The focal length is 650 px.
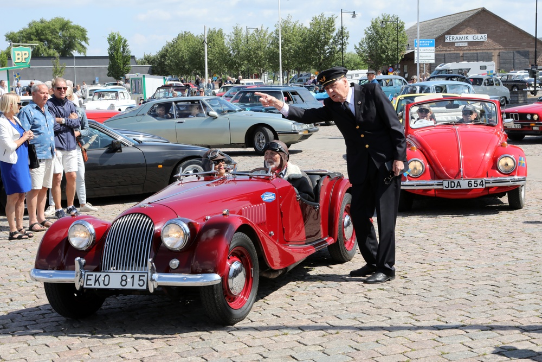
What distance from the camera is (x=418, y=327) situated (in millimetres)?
4773

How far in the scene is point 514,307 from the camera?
516 centimetres

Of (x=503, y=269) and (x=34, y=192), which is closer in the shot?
(x=503, y=269)

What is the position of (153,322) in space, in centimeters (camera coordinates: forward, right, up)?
(512, -93, -111)

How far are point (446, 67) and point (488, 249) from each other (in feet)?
170

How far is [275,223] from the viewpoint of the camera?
5742 millimetres

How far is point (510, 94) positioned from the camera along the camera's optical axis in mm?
38219

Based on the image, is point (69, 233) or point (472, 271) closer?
point (69, 233)

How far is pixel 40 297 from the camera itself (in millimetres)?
5977

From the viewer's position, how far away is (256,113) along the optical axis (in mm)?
17547

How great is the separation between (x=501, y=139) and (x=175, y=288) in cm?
665

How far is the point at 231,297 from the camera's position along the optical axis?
4.94 metres

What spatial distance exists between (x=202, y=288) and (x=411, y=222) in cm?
496

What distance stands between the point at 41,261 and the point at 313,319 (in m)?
2.17

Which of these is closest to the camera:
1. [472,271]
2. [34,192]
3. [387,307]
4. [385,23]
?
[387,307]

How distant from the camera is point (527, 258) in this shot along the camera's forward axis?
267 inches

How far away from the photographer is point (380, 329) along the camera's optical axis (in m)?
4.77

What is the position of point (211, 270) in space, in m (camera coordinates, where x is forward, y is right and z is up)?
(4.65, -0.43, -0.64)

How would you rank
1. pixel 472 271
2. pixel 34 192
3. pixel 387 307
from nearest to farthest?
1. pixel 387 307
2. pixel 472 271
3. pixel 34 192

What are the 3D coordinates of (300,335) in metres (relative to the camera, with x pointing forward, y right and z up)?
(4.70, 0.21, -1.12)

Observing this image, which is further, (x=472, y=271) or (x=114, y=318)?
(x=472, y=271)

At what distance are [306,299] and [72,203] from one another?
546 cm

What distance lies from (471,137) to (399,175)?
3980 millimetres
